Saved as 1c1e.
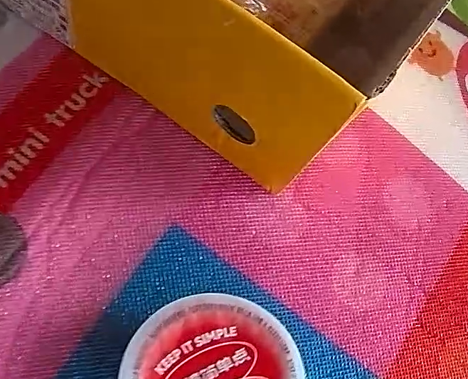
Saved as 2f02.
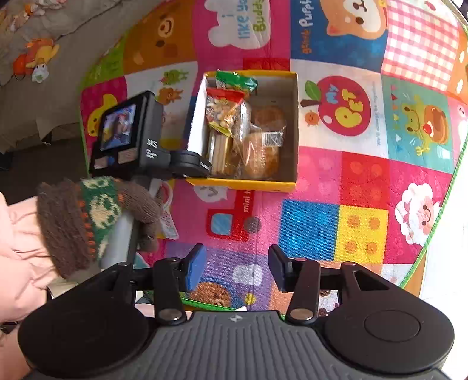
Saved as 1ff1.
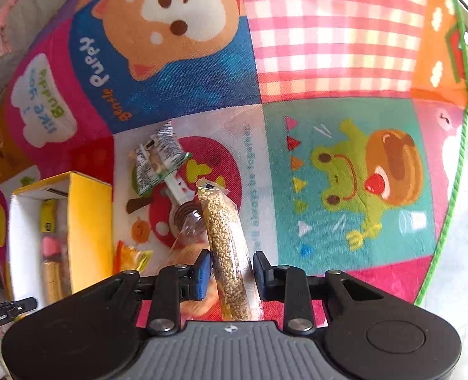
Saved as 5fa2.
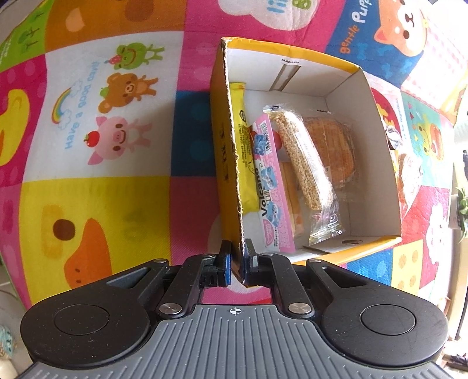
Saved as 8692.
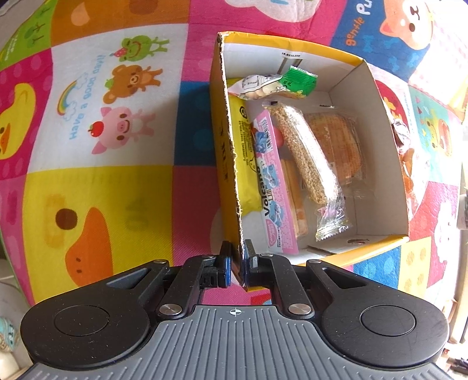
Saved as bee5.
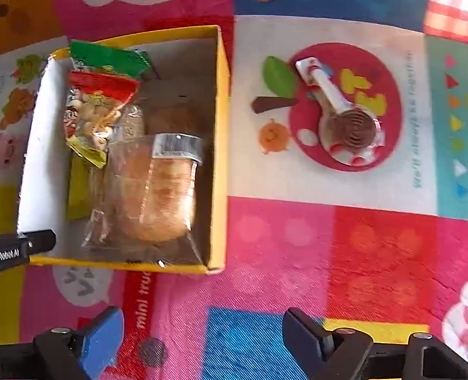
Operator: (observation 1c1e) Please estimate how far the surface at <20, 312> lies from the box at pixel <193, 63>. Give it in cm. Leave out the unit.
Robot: 9.9
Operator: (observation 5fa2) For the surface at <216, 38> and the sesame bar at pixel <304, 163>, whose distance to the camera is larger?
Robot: surface at <216, 38>
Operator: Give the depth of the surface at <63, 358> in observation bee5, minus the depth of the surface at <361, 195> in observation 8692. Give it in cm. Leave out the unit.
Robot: -12.7
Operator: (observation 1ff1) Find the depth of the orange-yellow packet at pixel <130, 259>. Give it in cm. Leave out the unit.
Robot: 22.1
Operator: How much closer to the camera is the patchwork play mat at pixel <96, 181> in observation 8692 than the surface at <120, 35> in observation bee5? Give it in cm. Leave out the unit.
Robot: 17.3
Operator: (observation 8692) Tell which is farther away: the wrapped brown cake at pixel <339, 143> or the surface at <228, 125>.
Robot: wrapped brown cake at pixel <339, 143>
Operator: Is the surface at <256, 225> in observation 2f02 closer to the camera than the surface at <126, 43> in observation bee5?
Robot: No.
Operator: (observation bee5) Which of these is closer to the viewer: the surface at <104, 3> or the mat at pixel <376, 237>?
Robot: mat at pixel <376, 237>
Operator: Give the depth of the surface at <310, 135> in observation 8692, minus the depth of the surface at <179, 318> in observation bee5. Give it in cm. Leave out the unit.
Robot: -11.8
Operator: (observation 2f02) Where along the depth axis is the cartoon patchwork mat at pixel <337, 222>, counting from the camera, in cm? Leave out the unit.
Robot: 33.9
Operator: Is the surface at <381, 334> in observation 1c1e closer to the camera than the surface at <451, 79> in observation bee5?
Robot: Yes.
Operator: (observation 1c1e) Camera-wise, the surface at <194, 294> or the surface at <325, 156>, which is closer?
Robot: surface at <194, 294>
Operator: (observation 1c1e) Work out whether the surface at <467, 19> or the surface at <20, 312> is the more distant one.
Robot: surface at <467, 19>
